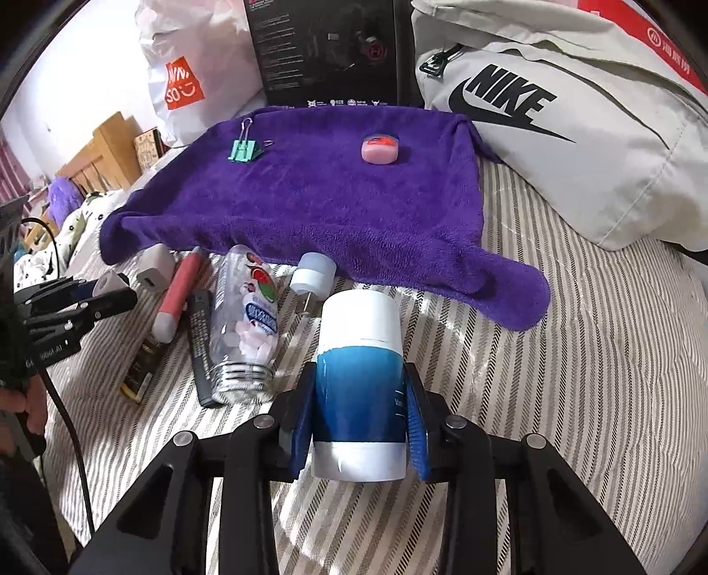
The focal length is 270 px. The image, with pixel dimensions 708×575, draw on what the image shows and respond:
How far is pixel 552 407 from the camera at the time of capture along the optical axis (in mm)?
111

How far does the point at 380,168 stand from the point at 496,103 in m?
0.130

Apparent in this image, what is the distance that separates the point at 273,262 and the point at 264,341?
0.071 meters

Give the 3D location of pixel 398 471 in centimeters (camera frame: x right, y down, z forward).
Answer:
(1.4, 6.1, 8.2)

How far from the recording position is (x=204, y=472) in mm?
59

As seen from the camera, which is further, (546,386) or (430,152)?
(430,152)

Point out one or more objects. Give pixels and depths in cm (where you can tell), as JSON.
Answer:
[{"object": "small white cap", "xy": [314, 277], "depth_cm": 14.7}, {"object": "clear candy bottle", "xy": [248, 319]}, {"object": "striped bedcover", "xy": [596, 354]}, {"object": "wooden headboard", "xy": [101, 155]}]

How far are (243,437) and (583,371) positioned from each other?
6.88 inches

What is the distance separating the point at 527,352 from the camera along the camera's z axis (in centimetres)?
13.0

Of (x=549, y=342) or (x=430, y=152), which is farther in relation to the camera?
(x=430, y=152)

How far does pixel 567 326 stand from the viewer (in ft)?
0.442

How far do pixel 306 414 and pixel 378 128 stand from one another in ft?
0.926

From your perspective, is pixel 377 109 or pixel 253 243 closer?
pixel 253 243

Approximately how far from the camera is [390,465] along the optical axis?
8.1 cm

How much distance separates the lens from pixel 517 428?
10.9 cm

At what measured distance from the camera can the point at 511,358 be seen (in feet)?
0.427

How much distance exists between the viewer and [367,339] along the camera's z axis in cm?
9.7

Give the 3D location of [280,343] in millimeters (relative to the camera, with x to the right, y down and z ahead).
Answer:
(-45, 24, 148)
